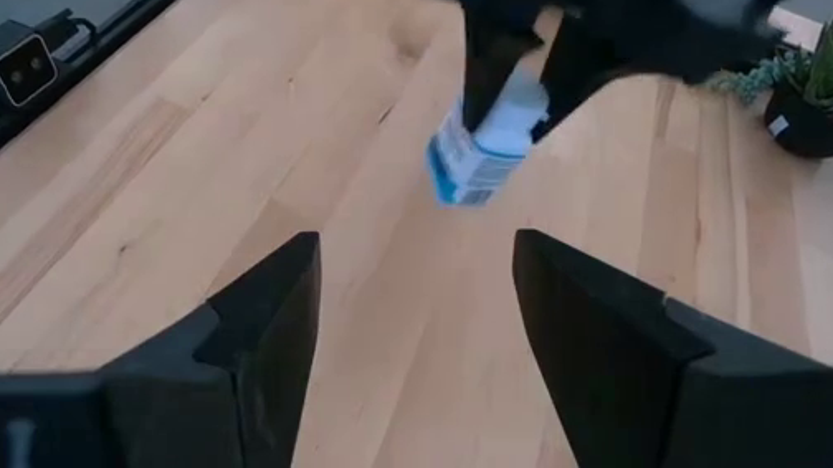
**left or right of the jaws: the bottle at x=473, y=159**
Right.

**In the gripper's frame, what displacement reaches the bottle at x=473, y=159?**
Right: 0.045m / down: 0.047m / forward: 0.189m.

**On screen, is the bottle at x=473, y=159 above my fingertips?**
Yep.

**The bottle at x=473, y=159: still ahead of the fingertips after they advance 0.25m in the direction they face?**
Nope.

